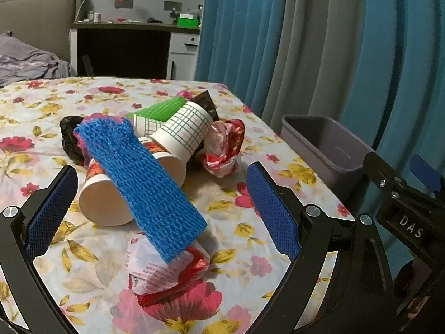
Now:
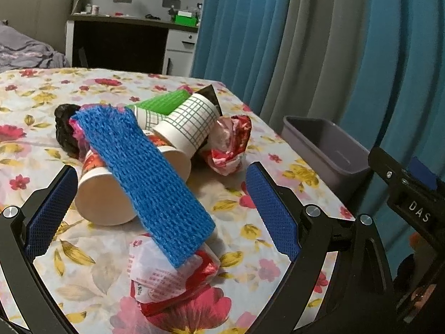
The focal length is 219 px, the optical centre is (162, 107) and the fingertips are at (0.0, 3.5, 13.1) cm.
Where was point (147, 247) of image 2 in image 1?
[142, 243]
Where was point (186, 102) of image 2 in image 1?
[181, 110]
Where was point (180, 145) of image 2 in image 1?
[175, 151]
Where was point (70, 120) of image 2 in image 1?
[73, 132]
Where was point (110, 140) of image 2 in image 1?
[109, 150]
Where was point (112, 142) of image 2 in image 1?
[110, 151]
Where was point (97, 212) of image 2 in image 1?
[100, 214]
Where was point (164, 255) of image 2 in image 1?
[156, 250]
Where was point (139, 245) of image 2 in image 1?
[135, 242]
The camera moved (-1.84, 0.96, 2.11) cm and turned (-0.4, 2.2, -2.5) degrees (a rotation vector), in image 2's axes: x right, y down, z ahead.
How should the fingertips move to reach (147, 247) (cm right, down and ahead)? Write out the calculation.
Same point in image 1: (142, 243)
Lens distortion: too large to triangulate
Estimated depth ≈ 15.5 cm
Right of the camera ≈ -1.2 cm
Down from the camera ≈ 11.6 cm
From the fingertips = (right, down, depth) − fingertips = (-1.2, 11.6, 15.5) − (0.0, 3.5, 13.1) = (-1.2, 8.1, 2.4) cm
If I closed now, would that point be between the fingertips? no
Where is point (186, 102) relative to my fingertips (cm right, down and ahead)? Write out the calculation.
Same point in image 1: (181, 110)
Lens distortion: small
Corrected for the turn = (181, 110) rotated by (0.4, -2.2, 2.5) degrees = (172, 109)
Disparity in x = 172 − 186 = -14 px
Pixels from centre = 172 − 162 = 10 px
Depth = (focal length × move right − pixels from centre × move ahead) / disparity = (219 × (-1.84) − 10 × 2.11) / (-14) = (-402.96 − 21.1) / (-14) = -424.06 / (-14) = 30.3 cm
Right of the camera = (x − centre x) × depth / focal length = (186 − 162) × 30.3 / 219 = 3.3 cm
Down from the camera = (y − centre y) × depth / focal length = (102 − 107) × 30.3 / 219 = -0.7 cm
From the fingertips = (right, down, depth) − fingertips = (3.3, -0.7, 30.3) − (0.0, 3.5, 13.1) = (3.3, -4.2, 17.2) cm
If I closed now, would that point be between the fingertips? no
